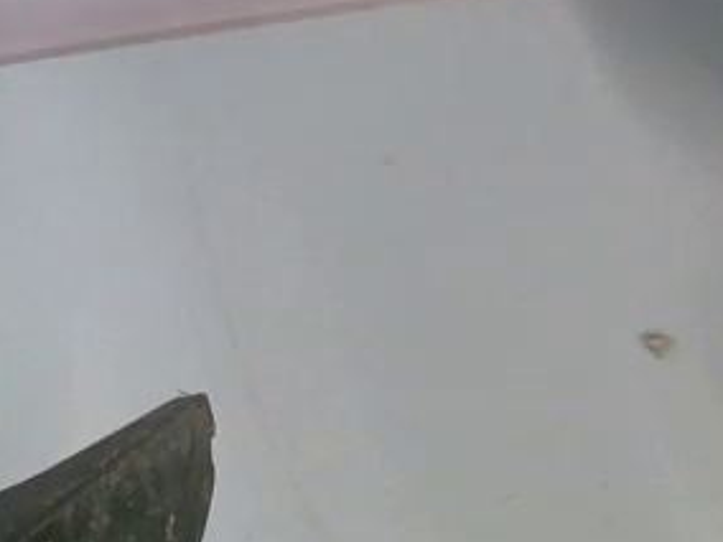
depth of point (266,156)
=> 59.2 centimeters
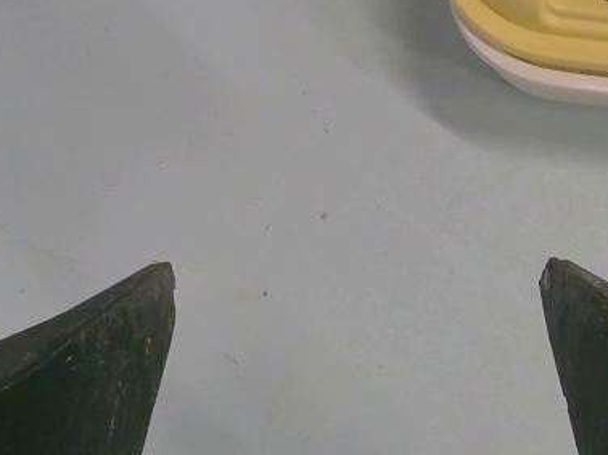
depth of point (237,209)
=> 40.5 centimeters
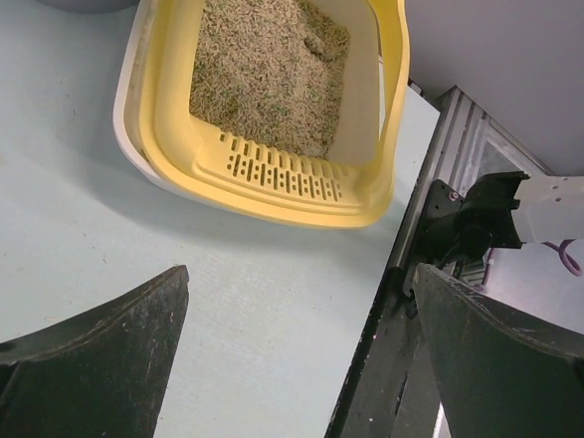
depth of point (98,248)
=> 36.8 centimeters
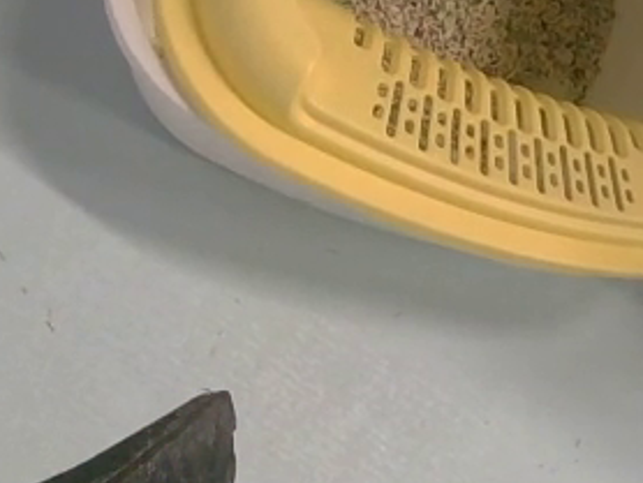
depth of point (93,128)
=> 38.6 centimeters
